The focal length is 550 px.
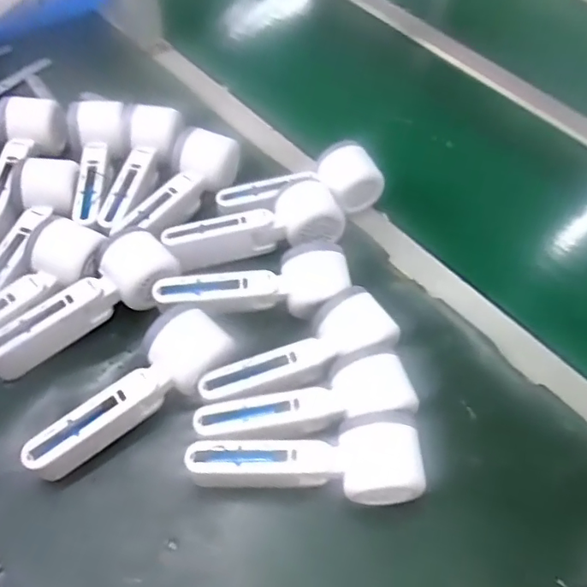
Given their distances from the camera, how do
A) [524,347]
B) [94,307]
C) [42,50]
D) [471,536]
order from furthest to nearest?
[42,50] → [524,347] → [94,307] → [471,536]

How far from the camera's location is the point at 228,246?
0.51 metres

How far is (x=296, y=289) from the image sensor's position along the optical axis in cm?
46.9

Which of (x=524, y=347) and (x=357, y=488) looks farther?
(x=524, y=347)

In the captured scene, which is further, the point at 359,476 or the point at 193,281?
the point at 193,281

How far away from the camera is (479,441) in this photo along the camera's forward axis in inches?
17.44

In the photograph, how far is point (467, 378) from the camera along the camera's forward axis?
1.541 ft

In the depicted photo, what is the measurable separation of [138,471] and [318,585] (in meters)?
0.15

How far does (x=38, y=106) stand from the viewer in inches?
21.76

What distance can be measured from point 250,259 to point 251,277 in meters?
0.06

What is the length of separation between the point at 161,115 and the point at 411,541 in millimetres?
454

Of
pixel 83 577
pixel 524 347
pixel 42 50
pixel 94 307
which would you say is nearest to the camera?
pixel 83 577

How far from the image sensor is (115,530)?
39.1 cm

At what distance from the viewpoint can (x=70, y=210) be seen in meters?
0.51

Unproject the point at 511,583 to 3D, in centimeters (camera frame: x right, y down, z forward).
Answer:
(15.6, 20.8, 39.3)

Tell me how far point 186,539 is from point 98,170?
0.34m

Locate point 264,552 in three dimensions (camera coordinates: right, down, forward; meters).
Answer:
(-0.020, 0.183, 0.387)

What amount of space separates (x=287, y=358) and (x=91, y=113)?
1.071 ft

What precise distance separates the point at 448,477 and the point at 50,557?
11.71 inches

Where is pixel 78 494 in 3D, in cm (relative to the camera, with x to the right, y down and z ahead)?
(-15.7, 14.7, 40.1)

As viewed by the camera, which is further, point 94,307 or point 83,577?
point 94,307

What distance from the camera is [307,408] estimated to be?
16.11 inches

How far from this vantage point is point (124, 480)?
1.343 ft
